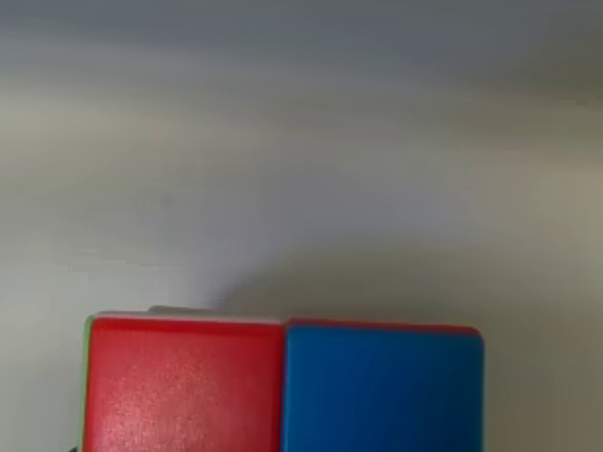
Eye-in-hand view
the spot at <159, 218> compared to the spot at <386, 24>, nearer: the spot at <159, 218>
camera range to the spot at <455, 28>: 188mm
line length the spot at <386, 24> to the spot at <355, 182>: 52mm
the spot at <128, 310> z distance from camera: 145mm
